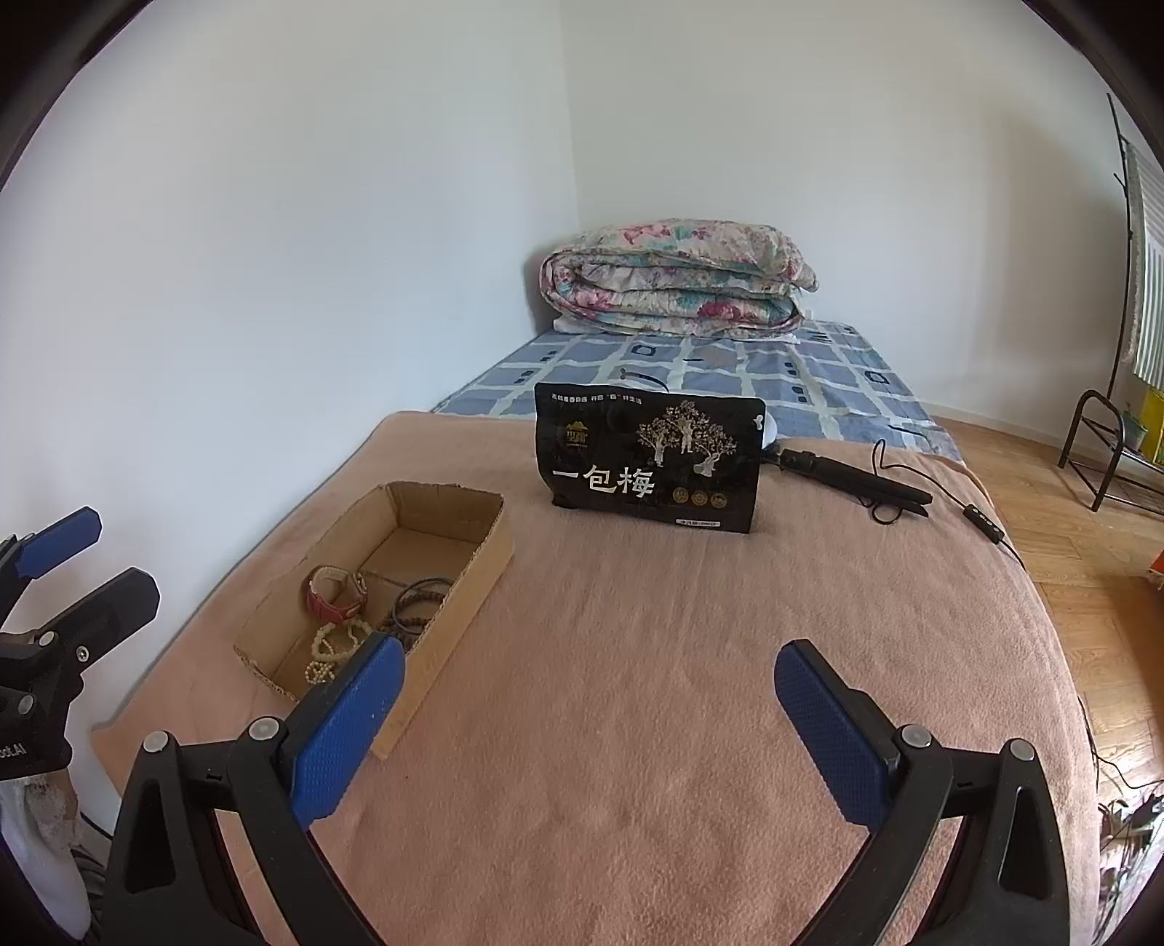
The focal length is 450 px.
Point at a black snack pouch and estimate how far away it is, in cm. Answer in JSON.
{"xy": [652, 455], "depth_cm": 44.9}
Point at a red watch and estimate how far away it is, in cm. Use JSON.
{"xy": [345, 609], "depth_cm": 36.2}
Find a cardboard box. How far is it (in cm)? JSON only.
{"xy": [406, 533], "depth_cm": 48.4}
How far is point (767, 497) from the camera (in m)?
0.502
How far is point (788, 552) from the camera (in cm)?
42.3
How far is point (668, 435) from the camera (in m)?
0.430
